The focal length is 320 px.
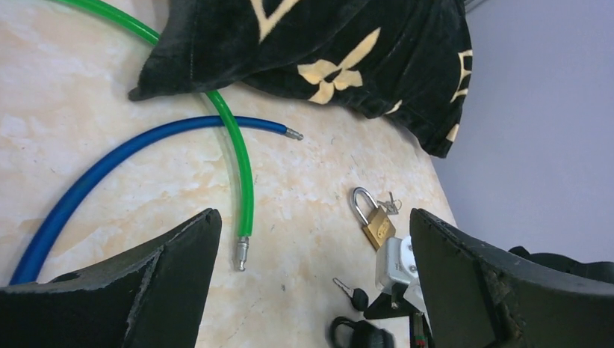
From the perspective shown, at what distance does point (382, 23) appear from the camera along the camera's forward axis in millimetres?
435

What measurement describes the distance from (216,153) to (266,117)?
104 mm

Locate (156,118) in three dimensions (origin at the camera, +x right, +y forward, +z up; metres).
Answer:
(-0.143, 0.310, 0.053)

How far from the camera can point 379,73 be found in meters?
0.517

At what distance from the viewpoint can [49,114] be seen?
0.809 ft

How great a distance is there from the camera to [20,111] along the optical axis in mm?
235

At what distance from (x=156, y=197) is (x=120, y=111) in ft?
0.274

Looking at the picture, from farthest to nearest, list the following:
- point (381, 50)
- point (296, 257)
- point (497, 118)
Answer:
point (497, 118), point (381, 50), point (296, 257)

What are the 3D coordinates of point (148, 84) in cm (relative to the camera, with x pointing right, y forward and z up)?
(-13.9, 28.5, 7.9)

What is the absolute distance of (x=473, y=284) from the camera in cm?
8.5

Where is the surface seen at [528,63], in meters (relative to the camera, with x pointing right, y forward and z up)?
(0.527, 0.748, 0.263)

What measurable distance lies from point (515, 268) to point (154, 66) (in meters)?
0.307

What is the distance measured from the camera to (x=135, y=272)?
2.98 inches

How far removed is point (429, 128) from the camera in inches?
28.53

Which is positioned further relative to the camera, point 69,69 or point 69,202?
point 69,69

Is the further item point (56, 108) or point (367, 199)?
point (367, 199)

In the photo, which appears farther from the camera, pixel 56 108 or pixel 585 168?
pixel 585 168

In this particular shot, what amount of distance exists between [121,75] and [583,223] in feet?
2.853

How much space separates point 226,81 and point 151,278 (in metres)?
0.282

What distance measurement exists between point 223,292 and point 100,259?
4.04 inches

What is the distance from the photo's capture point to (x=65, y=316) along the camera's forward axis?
54 mm

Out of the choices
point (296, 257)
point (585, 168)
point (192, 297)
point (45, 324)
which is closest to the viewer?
point (45, 324)

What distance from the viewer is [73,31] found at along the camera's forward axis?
28.6 centimetres
